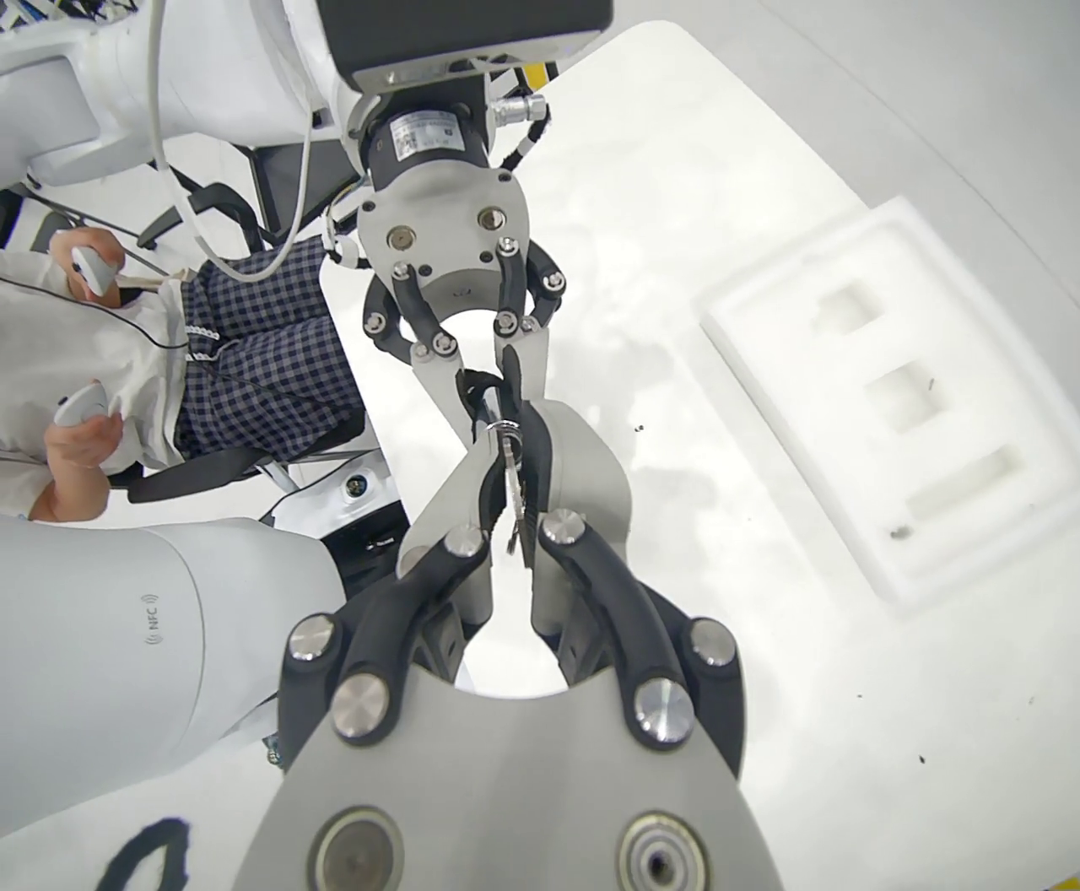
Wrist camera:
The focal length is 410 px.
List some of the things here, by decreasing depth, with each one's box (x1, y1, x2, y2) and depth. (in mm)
- black office chair: [137, 140, 359, 253]; 1052 mm
- black office chair: [110, 410, 366, 504]; 602 mm
- white foam block: [703, 199, 1080, 601]; 321 mm

